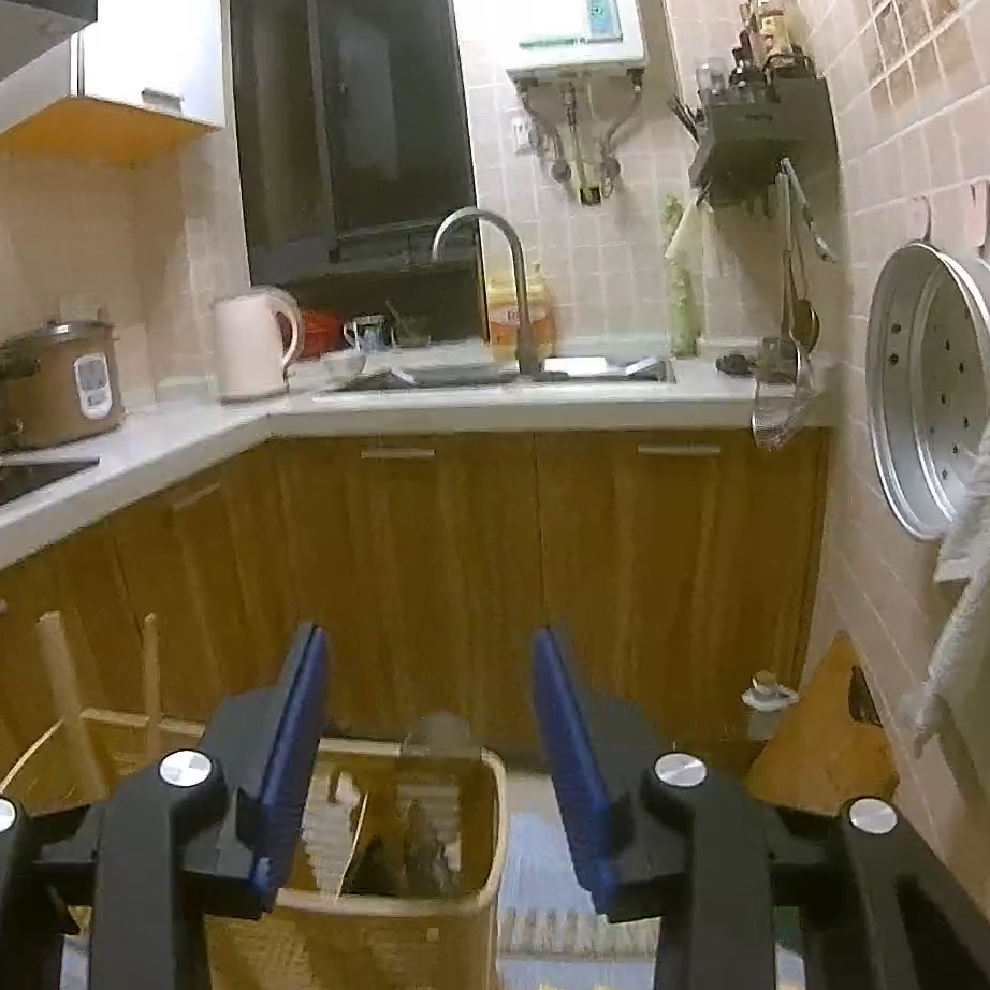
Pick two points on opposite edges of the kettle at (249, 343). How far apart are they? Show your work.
Physical size: about 19.6 cm
Endpoints: (215, 346), (303, 340)
Size in pixels = sqrt((303 - 215)^2 + (346 - 340)^2) = 88 px
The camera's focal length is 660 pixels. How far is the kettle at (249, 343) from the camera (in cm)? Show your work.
Depth = focal length * physical size / size in pixels = 660 * 19.6 / 88 = 147.0 cm
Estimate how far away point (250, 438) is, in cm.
121.2
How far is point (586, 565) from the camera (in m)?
1.174
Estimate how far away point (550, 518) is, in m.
1.165
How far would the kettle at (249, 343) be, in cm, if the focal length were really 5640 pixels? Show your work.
Depth = focal length * physical size / size in pixels = 5640 * 19.6 / 88 = 1256.2 cm
